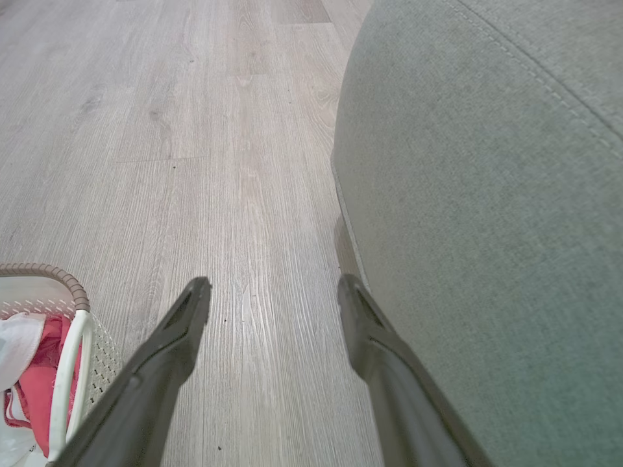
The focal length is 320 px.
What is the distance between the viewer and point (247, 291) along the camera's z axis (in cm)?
45.5

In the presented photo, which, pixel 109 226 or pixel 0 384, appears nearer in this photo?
pixel 0 384

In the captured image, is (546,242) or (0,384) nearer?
(546,242)

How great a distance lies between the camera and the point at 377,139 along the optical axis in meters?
0.28

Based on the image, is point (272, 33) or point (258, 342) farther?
point (272, 33)

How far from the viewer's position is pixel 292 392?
0.38 meters

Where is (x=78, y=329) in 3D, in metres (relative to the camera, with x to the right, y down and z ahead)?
(-0.189, 0.079, 0.242)

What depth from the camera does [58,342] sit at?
30.3cm

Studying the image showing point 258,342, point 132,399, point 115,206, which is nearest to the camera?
point 132,399

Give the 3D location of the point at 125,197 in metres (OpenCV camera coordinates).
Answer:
(-0.331, -0.064, 0.546)

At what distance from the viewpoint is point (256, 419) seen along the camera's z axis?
1.181ft

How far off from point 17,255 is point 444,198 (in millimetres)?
605

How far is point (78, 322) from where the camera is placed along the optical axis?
0.25 m

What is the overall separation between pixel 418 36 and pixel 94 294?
0.49m

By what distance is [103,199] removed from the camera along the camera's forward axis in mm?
539

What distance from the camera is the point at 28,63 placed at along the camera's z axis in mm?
834

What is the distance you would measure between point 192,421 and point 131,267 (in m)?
0.24

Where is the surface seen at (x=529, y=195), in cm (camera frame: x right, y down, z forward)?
(9.6, -1.7, 15.5)

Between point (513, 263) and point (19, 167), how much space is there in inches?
31.76

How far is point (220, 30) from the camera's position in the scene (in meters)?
0.99

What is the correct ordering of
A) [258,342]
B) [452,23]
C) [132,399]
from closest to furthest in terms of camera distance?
[132,399] → [452,23] → [258,342]

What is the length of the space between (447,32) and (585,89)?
100 millimetres

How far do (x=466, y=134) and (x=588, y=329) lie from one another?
10.9cm
